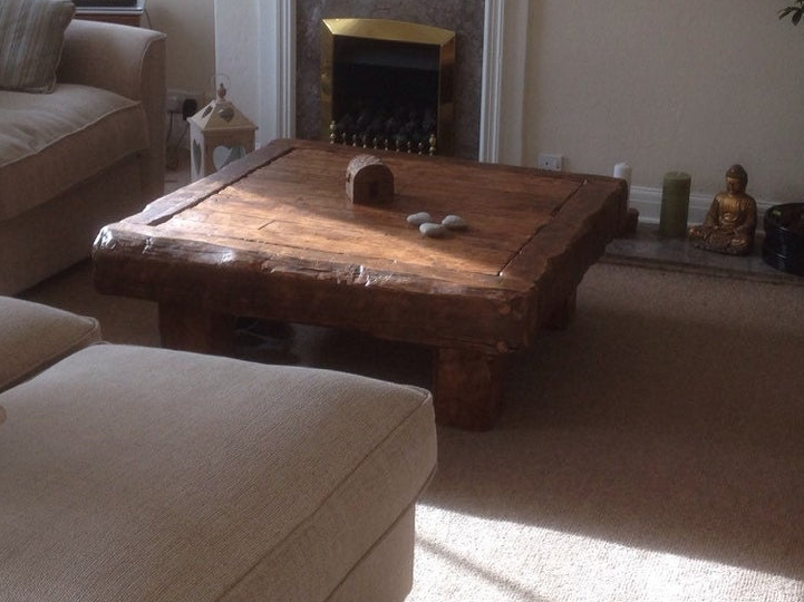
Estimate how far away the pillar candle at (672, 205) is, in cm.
441.4
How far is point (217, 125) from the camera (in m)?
4.00
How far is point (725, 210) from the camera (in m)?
4.33
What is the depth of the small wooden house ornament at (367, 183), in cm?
345.9
